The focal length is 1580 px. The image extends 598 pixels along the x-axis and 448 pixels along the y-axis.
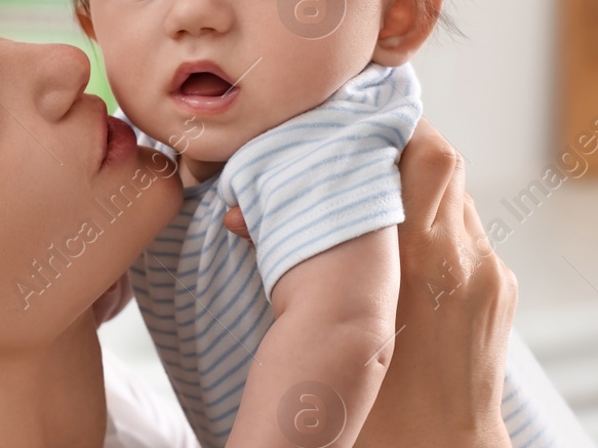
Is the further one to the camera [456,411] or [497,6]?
[497,6]

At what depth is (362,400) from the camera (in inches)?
33.1

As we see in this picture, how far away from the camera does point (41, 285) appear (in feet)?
2.90

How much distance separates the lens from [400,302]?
0.96m

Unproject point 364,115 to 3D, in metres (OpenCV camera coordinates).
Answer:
(0.04, -0.06, 0.91)

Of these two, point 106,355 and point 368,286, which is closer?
point 368,286

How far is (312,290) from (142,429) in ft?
1.31

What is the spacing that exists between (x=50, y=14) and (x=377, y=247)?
175 cm

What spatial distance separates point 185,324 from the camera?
3.26 feet

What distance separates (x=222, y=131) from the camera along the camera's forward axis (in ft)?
2.95

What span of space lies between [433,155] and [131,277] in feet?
0.76

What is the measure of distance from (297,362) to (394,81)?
22cm

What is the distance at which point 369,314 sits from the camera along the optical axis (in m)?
0.84

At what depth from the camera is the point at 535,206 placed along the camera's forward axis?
2990mm

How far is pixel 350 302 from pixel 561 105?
2.34 m

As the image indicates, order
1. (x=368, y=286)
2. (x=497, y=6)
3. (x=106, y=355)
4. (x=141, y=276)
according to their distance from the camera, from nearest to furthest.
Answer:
(x=368, y=286)
(x=141, y=276)
(x=106, y=355)
(x=497, y=6)

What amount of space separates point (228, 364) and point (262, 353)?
15 cm

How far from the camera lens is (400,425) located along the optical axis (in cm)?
95

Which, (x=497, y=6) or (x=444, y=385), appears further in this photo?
(x=497, y=6)

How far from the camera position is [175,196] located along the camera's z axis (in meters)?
0.93

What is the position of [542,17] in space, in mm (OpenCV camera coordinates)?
(453, -388, 3047)

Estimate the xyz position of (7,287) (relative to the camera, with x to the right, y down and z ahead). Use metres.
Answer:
(-0.16, 0.04, 0.88)

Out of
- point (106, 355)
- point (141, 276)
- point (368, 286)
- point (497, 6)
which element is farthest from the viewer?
point (497, 6)
